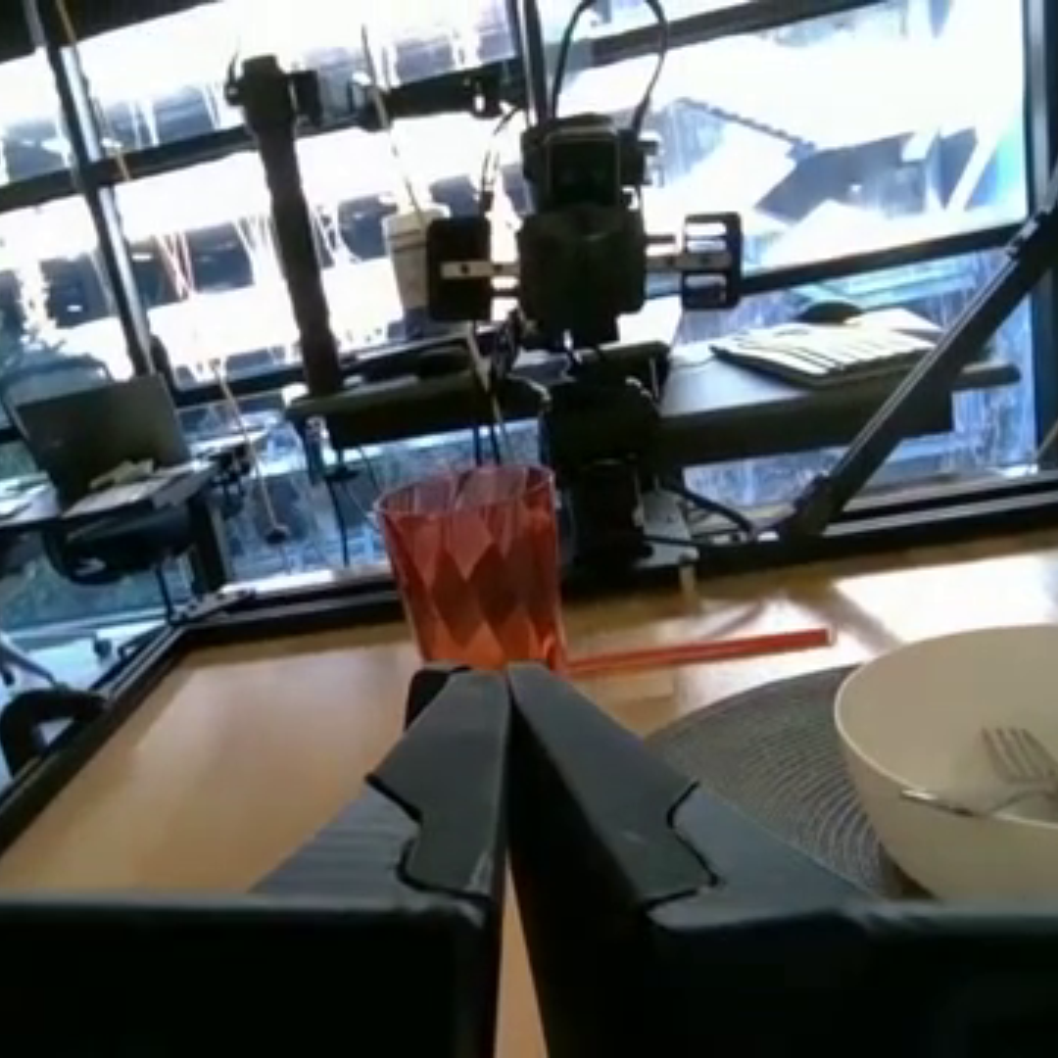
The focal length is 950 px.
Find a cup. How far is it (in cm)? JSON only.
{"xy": [471, 524], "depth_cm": 47.0}
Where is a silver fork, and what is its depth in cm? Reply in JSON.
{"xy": [1027, 762], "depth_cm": 41.1}
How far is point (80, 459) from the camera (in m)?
2.389
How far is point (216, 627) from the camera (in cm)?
84.4
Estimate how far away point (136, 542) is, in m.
2.798
